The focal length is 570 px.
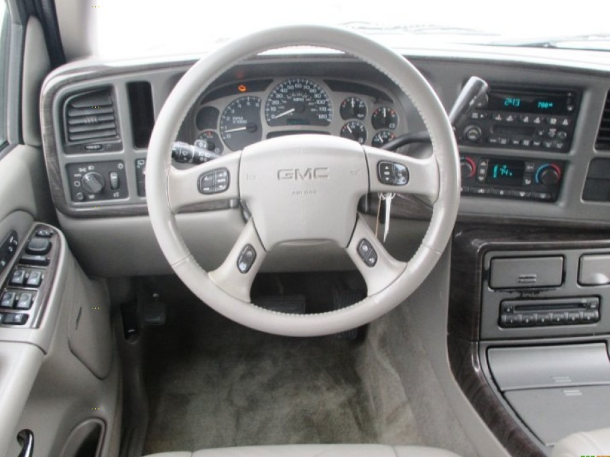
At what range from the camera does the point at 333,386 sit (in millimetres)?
2050

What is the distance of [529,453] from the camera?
3.82 ft

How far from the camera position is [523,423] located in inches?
50.0

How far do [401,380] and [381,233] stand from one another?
66 cm

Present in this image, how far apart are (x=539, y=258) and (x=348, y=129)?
602 mm

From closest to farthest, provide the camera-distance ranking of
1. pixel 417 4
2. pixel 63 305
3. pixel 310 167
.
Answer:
pixel 310 167 → pixel 63 305 → pixel 417 4

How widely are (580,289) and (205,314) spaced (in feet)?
4.43

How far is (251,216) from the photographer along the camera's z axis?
3.75 ft

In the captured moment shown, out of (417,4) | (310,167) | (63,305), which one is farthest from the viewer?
(417,4)

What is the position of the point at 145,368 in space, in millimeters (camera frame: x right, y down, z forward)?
(-581, 510, 2065)

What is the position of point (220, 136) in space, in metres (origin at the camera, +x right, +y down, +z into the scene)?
(-0.22, -0.24, 1.48)

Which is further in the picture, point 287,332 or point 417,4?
point 417,4

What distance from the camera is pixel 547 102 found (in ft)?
4.66

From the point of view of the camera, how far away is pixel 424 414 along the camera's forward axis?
1734 mm

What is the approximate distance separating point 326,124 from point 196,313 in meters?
1.08

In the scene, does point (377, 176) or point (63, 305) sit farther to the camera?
point (63, 305)

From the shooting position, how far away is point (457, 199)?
3.57 ft

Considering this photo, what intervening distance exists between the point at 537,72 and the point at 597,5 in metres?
0.47

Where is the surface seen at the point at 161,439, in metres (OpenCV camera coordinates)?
(-0.47, 0.69, 1.86)

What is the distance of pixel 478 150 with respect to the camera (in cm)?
145

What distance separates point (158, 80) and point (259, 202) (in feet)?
1.66

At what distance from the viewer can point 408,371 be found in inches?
73.0

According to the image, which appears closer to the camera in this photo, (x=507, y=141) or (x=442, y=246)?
(x=442, y=246)
